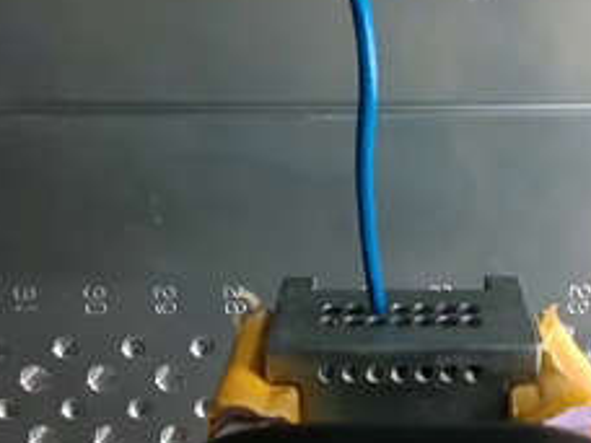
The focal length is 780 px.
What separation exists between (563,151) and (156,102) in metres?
0.111

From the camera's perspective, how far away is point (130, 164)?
0.221 m

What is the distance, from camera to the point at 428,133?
8.24 inches

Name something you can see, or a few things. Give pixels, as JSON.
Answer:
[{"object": "grey perforated block", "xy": [392, 332]}, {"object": "cable", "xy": [366, 94]}]

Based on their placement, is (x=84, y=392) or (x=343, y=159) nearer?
(x=343, y=159)

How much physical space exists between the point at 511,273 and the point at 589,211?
0.091 ft

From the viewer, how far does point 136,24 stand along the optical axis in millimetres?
210

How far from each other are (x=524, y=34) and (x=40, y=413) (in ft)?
0.587

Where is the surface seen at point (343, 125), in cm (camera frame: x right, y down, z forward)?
(1.3, -2.6, 21.1)

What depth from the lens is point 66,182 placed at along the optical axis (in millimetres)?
225

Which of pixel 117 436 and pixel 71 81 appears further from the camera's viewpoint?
pixel 117 436

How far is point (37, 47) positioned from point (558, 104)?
138 millimetres

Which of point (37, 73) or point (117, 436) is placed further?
point (117, 436)

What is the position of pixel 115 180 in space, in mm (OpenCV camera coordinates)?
(-49, -11, 223)

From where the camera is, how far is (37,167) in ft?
0.737

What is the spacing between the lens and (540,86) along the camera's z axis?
0.664 ft

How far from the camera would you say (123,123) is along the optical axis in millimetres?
218

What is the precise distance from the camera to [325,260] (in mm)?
223
